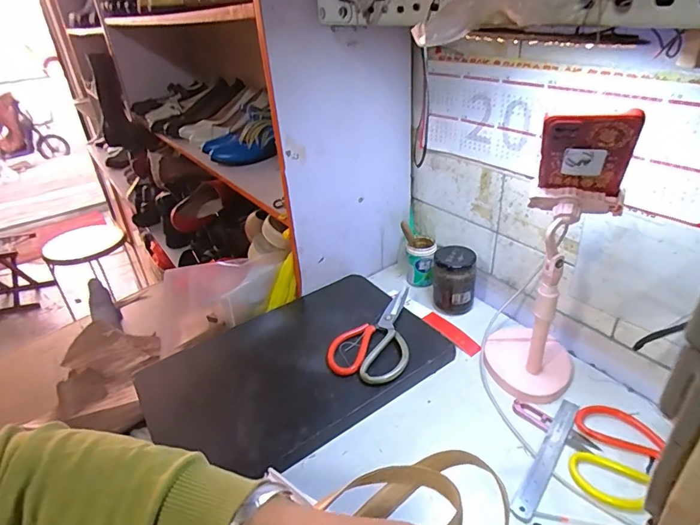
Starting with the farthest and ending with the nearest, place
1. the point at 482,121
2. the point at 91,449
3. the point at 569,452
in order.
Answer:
the point at 482,121, the point at 569,452, the point at 91,449

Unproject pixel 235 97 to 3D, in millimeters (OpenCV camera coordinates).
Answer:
(-314, -455, 1208)

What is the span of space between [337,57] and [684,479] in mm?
597

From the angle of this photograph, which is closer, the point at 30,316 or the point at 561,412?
the point at 561,412

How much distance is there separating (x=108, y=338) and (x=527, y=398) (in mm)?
936

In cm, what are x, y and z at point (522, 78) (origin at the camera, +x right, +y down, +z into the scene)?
(22.5, -24.0, 57.0)

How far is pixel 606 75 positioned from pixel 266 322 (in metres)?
0.578

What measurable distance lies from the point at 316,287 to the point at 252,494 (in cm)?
55.1

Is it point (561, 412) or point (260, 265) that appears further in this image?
point (260, 265)

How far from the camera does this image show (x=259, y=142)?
92.3cm

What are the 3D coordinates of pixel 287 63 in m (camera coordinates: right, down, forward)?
(-0.081, -0.257, 0.566)

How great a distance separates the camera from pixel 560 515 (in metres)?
0.449

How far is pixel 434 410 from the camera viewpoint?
22.51 inches

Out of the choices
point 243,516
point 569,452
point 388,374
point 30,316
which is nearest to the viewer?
point 243,516

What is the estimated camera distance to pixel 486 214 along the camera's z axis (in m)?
0.715

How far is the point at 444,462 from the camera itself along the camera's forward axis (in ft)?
1.268

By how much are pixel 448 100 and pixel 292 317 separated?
0.429 m

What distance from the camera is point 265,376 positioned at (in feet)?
2.043

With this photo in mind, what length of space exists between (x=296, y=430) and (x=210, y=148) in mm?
718

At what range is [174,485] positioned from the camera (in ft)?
0.823

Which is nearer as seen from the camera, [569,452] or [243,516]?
[243,516]

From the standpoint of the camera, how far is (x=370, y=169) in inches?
29.48

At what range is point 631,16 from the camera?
288 mm
